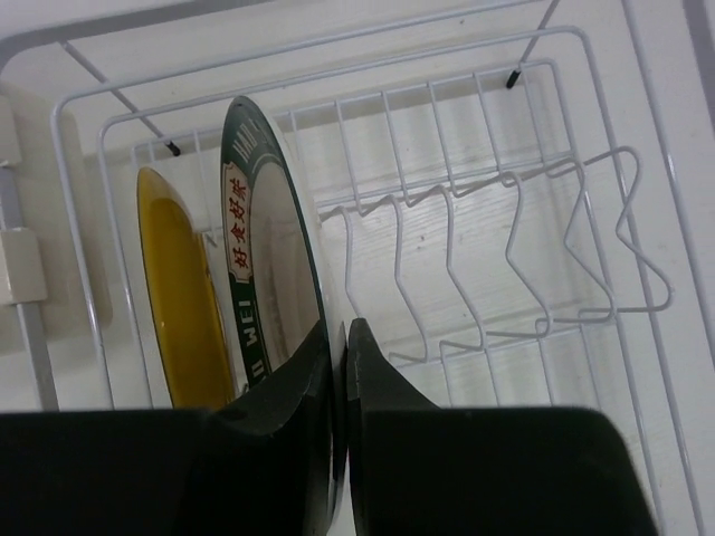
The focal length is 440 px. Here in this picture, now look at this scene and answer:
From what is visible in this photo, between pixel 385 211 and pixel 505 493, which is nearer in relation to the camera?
pixel 505 493

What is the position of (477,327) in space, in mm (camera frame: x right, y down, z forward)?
(78, 37, 291)

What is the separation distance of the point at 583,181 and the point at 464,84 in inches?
4.05

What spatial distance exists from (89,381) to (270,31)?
0.262 meters

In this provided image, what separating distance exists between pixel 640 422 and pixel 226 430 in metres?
0.331

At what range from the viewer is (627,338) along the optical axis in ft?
0.951

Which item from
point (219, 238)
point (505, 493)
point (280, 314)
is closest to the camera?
point (505, 493)

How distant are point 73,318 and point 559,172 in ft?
1.106

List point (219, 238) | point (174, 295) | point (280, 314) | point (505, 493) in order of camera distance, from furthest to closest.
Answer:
point (219, 238)
point (280, 314)
point (174, 295)
point (505, 493)

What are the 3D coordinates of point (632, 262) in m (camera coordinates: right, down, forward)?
(0.182, -0.006, 0.291)

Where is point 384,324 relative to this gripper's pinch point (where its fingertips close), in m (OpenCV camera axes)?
(0.022, 0.016, 0.142)

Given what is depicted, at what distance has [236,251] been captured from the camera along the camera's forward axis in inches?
8.03

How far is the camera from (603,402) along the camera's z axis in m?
0.290

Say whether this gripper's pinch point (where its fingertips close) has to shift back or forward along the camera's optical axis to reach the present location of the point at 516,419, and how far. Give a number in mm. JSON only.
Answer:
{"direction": "back", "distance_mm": 116}

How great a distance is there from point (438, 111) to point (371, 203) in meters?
0.076

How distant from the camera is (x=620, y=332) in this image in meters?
0.290

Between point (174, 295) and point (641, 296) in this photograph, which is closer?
point (174, 295)

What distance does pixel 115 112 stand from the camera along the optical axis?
29.3 cm

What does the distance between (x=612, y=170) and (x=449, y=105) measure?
0.117m

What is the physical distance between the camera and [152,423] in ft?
0.110

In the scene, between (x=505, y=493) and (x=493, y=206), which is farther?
(x=493, y=206)

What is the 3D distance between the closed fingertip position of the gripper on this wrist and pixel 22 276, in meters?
0.155

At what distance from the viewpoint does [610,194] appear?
292 mm

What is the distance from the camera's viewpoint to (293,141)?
293mm

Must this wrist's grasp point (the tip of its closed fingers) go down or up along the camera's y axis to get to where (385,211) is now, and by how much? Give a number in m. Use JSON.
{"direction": "up", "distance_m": 0.059}

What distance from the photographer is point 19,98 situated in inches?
11.52

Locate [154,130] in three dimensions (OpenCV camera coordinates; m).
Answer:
(-0.135, -0.093, 0.289)
